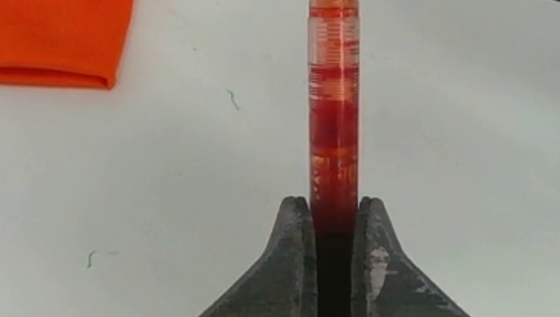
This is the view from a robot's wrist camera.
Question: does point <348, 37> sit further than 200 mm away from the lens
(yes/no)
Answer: no

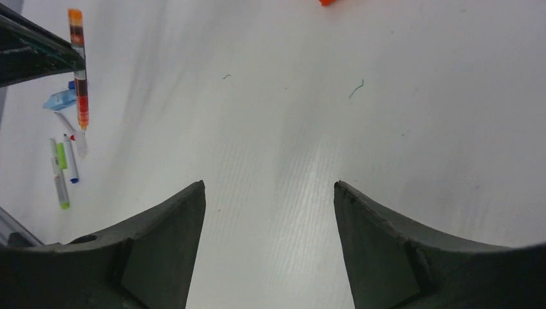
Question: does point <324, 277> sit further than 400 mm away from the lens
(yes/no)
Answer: no

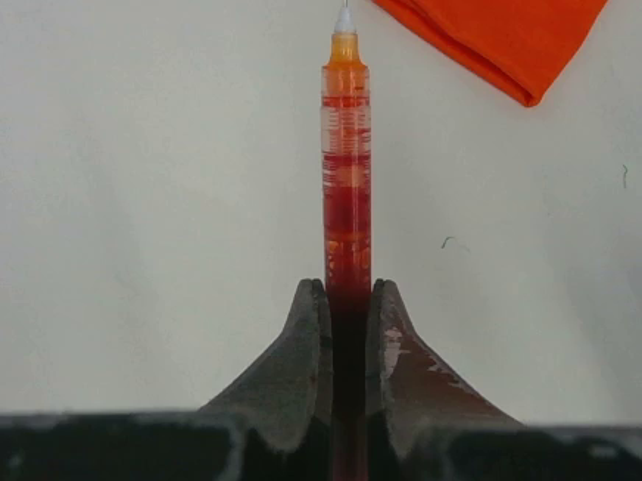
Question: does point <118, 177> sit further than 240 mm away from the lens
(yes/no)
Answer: yes

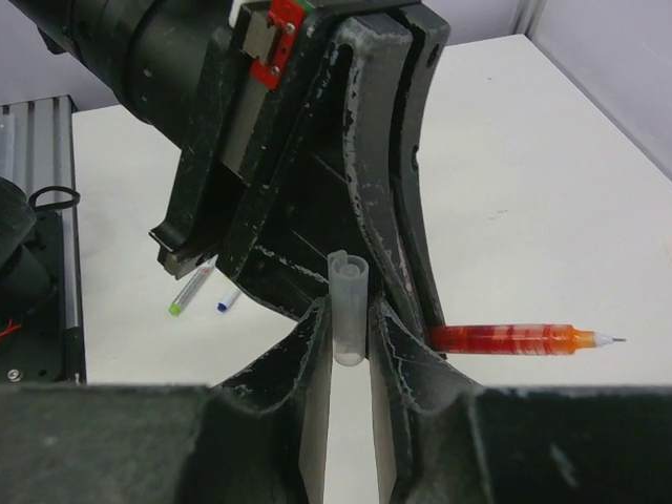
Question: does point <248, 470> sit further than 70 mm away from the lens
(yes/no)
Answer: no

